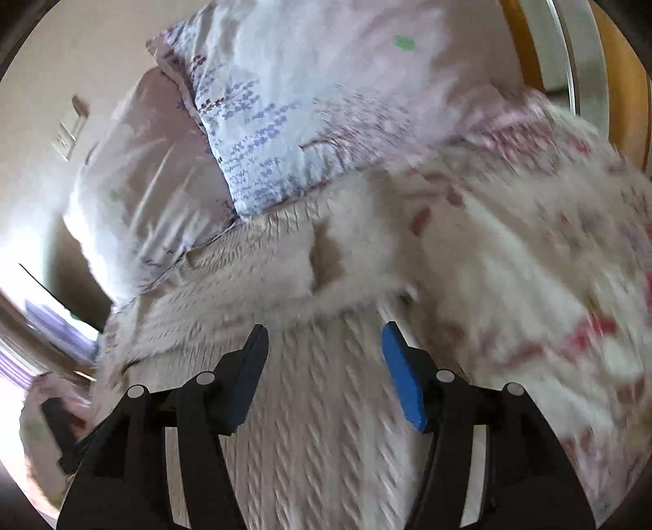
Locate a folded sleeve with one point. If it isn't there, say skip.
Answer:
(x=261, y=280)
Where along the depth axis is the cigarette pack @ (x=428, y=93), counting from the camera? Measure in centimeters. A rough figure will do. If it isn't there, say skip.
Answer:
skip
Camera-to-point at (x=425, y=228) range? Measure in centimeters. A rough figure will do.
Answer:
around 19 cm
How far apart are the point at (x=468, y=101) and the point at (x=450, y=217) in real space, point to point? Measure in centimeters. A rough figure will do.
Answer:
around 15 cm
